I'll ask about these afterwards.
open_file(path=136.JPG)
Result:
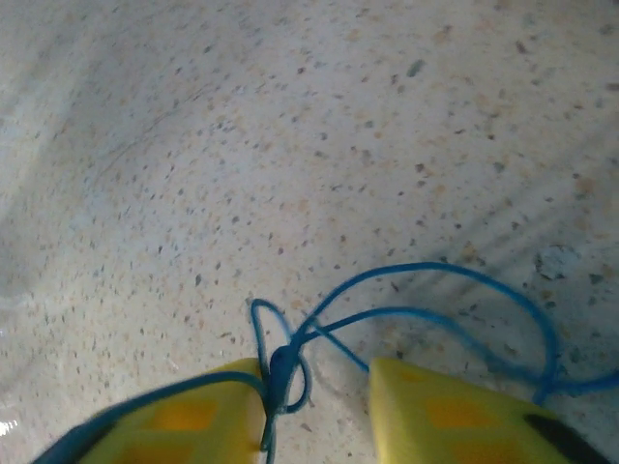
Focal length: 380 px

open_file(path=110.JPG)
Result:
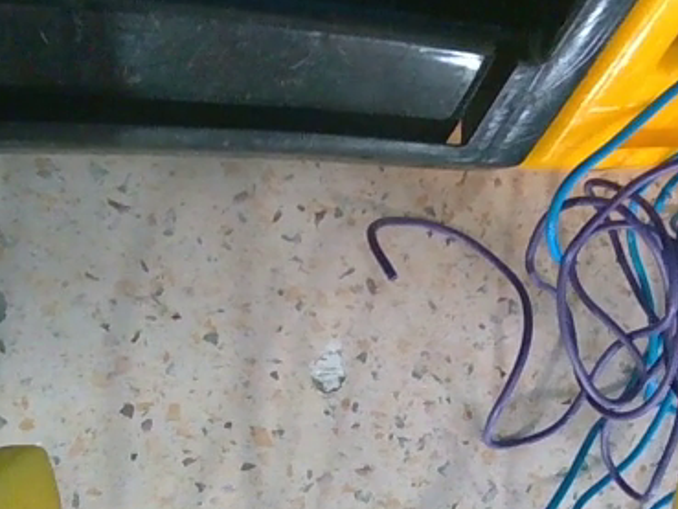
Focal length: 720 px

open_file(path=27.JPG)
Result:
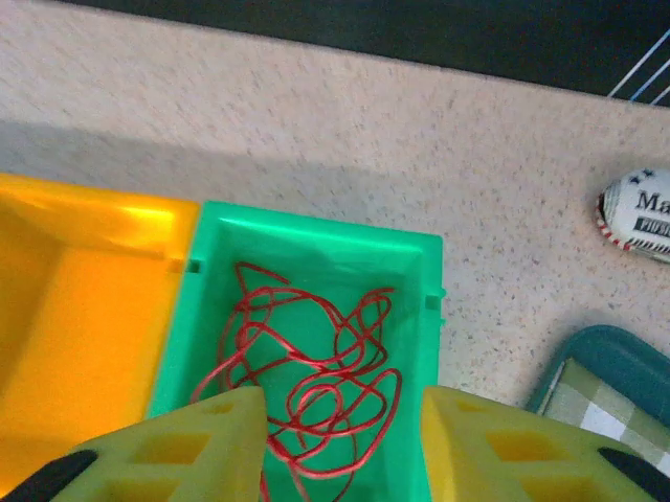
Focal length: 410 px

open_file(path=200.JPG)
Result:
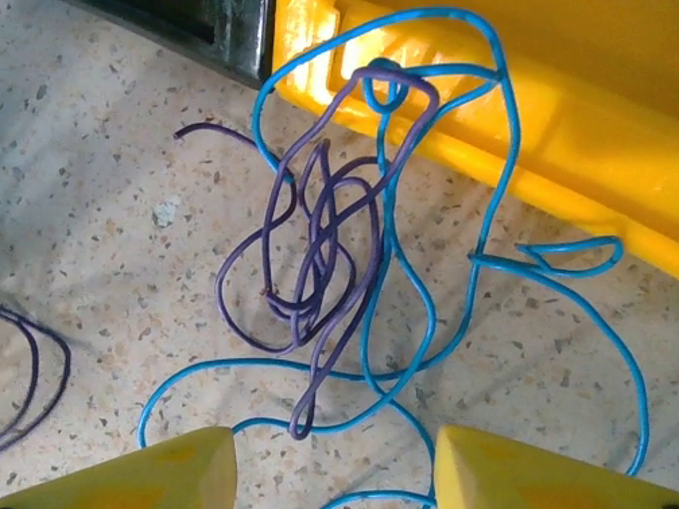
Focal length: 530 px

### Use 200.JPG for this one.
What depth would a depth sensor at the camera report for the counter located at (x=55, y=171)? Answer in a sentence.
The photo places the counter located at (x=55, y=171) at a depth of 0.169 m.

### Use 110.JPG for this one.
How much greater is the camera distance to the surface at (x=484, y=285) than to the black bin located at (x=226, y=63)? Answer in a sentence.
The difference in camera distance, the surface at (x=484, y=285) minus the black bin located at (x=226, y=63), is 0.065 m.

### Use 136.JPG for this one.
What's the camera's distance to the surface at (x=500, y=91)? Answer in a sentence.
The camera is separated from the surface at (x=500, y=91) by 0.095 m.

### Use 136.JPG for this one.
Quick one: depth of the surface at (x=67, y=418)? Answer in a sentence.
The distance from the camera to the surface at (x=67, y=418) is 0.184 m.

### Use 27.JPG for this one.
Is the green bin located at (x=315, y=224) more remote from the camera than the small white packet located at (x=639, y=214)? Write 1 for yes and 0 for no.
0

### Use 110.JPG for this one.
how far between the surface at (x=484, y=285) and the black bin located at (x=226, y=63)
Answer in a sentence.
Measured in 3D, the distance from the surface at (x=484, y=285) to the black bin located at (x=226, y=63) is 0.088 m.

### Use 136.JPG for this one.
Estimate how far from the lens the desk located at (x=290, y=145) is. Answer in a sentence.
The distance from the camera to the desk located at (x=290, y=145) is 0.129 m.

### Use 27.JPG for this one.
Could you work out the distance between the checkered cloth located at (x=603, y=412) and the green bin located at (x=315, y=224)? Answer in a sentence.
Measured in 3D, the distance from the checkered cloth located at (x=603, y=412) to the green bin located at (x=315, y=224) is 0.203 m.

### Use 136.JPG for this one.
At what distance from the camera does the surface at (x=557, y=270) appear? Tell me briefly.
The surface at (x=557, y=270) sits 0.084 m from the camera.

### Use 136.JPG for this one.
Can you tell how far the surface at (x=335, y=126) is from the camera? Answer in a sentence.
From the lens, the surface at (x=335, y=126) is about 0.121 m away.

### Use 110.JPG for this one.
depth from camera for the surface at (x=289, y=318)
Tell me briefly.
The surface at (x=289, y=318) sits 0.145 m from the camera.

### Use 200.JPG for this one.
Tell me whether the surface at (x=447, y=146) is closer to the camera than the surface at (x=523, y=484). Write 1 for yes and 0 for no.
0

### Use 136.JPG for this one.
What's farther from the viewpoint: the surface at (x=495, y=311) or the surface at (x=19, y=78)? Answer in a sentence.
Of the two, the surface at (x=495, y=311) and the surface at (x=19, y=78), the farther is the surface at (x=19, y=78).

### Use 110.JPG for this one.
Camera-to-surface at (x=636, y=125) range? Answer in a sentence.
Measured from the camera, the surface at (x=636, y=125) is 0.120 m away.

